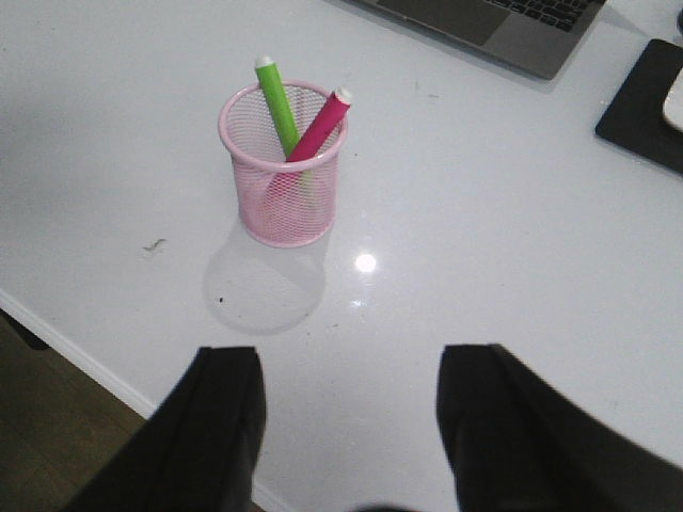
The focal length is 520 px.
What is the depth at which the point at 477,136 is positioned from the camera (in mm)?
507

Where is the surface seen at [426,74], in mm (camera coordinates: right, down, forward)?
(93, -179, 556)

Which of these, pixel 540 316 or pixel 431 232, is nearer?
pixel 540 316

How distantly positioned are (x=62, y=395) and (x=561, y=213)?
1092 mm

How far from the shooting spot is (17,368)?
116.2 centimetres

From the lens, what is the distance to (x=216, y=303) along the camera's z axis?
392mm

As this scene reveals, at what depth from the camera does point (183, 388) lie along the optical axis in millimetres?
99

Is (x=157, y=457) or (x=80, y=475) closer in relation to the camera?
(x=157, y=457)

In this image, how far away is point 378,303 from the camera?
0.398m

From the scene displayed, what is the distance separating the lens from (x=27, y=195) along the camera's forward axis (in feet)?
1.446

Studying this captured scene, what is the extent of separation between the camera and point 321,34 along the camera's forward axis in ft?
1.925

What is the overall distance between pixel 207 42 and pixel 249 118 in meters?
0.231

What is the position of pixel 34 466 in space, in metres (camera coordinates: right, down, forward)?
(-0.603, 0.443, 1.052)

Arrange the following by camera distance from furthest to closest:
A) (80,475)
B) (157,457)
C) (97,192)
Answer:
(80,475) → (97,192) → (157,457)

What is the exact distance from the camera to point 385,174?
47.2 centimetres

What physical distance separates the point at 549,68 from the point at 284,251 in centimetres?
35.3

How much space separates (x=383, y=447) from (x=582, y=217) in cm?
26.4

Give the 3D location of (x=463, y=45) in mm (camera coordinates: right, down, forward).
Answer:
(138, -218, 580)

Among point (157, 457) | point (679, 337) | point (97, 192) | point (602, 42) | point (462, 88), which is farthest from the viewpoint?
point (602, 42)

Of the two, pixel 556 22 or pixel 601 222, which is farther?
pixel 556 22

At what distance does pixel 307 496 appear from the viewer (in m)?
0.321

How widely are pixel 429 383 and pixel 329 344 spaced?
75mm

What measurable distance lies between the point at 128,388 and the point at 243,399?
0.960ft
